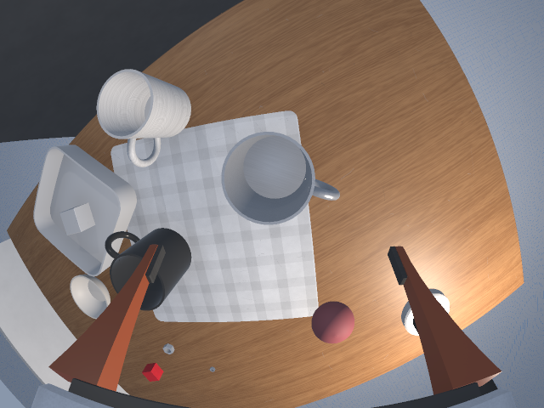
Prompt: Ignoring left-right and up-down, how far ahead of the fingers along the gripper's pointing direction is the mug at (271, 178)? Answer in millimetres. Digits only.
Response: 241

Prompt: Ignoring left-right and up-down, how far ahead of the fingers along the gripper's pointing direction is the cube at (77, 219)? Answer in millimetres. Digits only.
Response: 199

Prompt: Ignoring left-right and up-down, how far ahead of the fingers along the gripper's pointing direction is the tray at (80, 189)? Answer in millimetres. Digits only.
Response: 252

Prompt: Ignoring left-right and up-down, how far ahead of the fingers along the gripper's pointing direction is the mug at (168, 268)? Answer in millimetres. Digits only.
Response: 139

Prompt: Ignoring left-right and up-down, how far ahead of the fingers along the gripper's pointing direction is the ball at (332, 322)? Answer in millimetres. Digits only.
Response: 115

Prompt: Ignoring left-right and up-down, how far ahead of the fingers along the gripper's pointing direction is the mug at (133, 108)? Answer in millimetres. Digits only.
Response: 258

